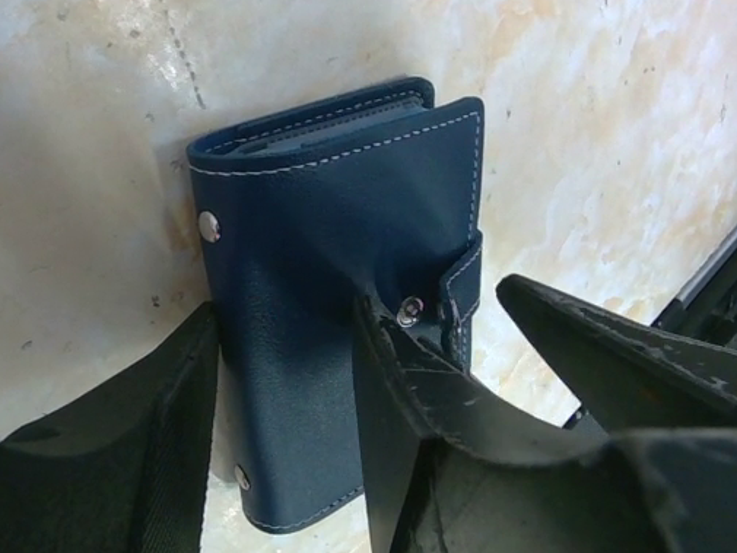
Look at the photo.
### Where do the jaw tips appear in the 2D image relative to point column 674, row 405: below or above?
above

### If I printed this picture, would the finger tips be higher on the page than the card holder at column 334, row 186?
no

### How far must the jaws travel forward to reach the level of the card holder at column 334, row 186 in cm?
1.3 cm

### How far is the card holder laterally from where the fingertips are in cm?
1.0 cm right

